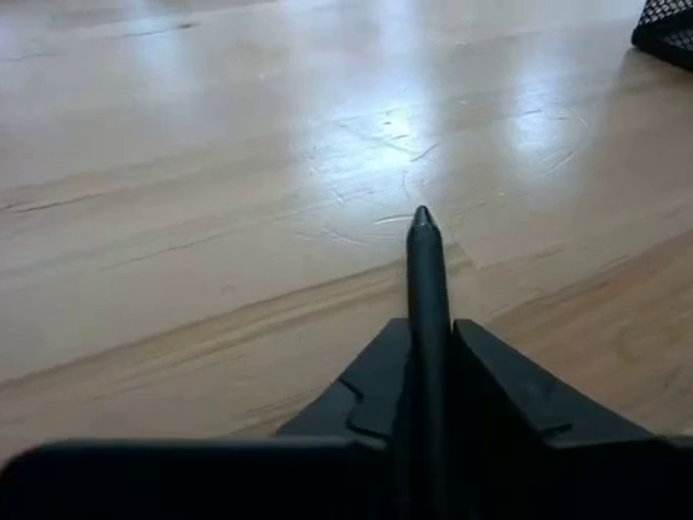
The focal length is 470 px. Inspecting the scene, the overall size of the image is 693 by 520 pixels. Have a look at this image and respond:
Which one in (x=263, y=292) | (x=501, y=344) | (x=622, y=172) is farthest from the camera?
(x=622, y=172)

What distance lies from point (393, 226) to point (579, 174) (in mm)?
85

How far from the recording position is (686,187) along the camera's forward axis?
0.579 ft

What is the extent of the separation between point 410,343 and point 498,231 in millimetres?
99

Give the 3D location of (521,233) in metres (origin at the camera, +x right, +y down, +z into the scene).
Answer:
(0.067, -0.010, 0.173)

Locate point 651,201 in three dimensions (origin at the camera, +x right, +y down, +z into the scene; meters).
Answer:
(0.122, -0.023, 0.175)

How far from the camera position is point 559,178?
190 mm

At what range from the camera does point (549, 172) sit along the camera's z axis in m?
0.193

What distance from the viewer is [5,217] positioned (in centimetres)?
19.1

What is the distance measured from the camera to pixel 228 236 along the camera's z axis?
175mm

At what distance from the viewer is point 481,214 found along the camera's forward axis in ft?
0.596

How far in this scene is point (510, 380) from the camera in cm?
7.2

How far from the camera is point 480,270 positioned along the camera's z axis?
0.539ft

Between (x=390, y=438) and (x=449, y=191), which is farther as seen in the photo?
(x=449, y=191)

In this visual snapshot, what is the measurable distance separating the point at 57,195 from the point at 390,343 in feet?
0.548

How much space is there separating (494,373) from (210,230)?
0.426 feet

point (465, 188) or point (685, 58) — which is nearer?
point (465, 188)

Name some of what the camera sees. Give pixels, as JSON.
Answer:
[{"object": "black pen", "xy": [425, 275]}]
